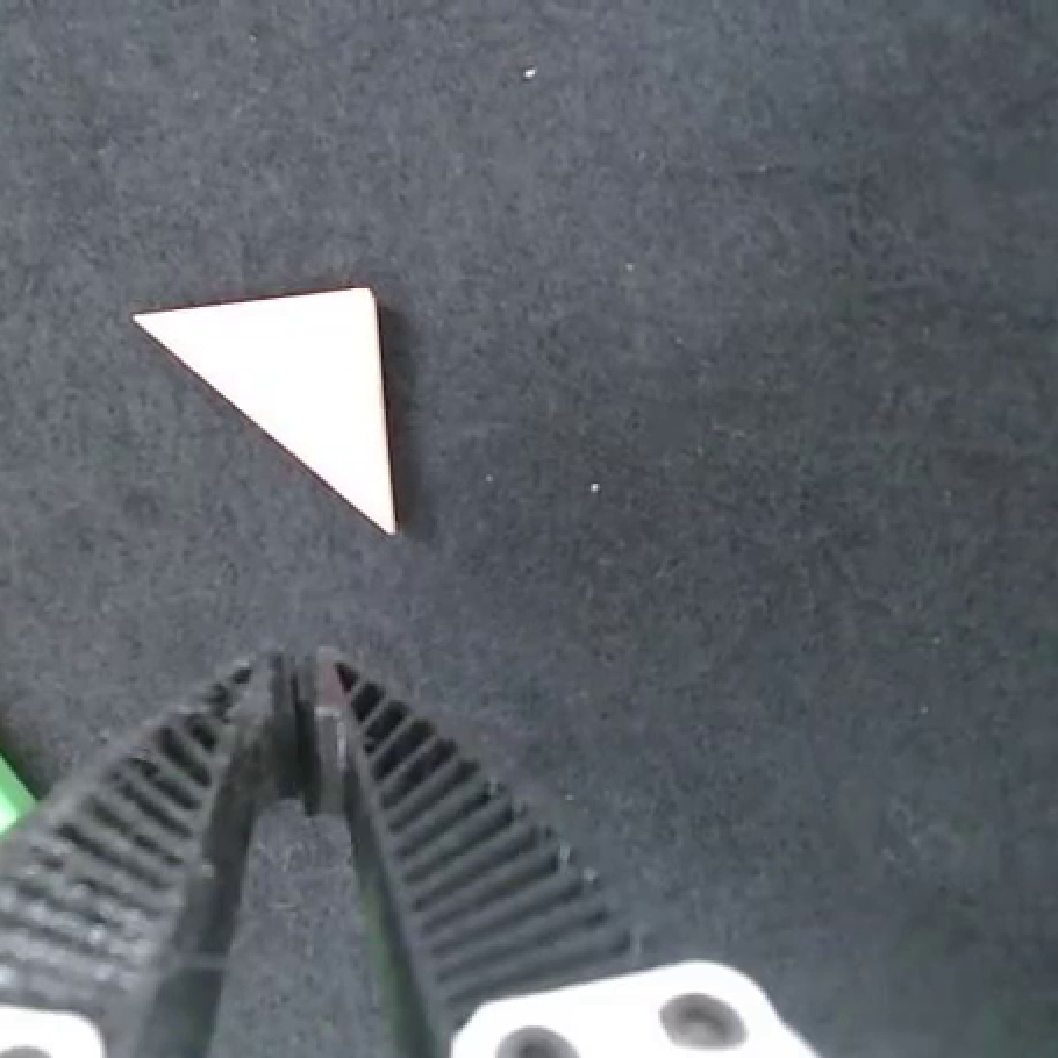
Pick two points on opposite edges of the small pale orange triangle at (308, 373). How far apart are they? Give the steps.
True size ≈ 2.7 cm
Edges: (261, 430), (373, 296)
Size in pixels = √((373 - 261)² + (430 - 296)²) = 175 px
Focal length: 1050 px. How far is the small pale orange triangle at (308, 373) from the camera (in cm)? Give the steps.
Depth = focal length × true size / size in pixels = 1050 × 2.7 / 175 = 16.2 cm
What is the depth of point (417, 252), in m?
0.162
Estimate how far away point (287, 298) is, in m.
0.163
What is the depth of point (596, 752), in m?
0.159
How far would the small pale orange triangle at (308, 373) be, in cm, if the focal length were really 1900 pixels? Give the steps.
Depth = focal length × true size / size in pixels = 1900 × 2.7 / 175 = 29.3 cm
